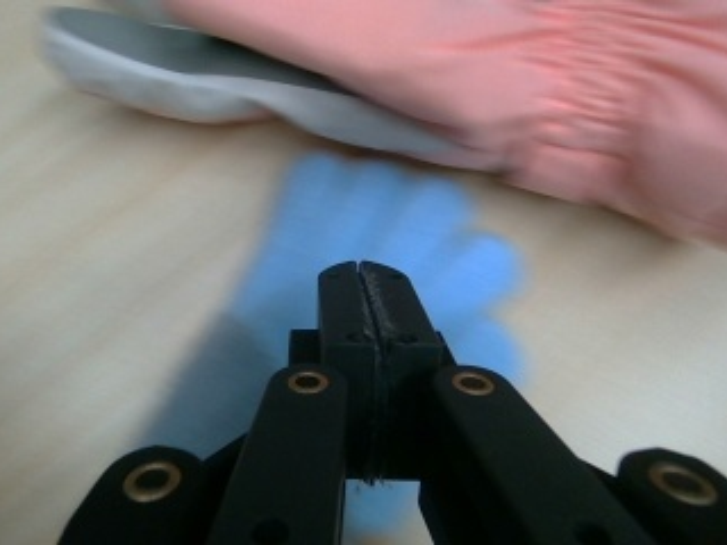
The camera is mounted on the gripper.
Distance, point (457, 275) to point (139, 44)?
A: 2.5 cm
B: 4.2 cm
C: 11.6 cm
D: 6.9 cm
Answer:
C: 11.6 cm
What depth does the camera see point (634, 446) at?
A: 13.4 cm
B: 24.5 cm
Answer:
A: 13.4 cm
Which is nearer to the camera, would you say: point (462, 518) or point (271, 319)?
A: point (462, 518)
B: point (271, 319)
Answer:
A: point (462, 518)
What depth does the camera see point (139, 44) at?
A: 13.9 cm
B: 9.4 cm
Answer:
A: 13.9 cm
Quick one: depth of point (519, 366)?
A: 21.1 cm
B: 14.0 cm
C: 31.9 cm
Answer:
B: 14.0 cm
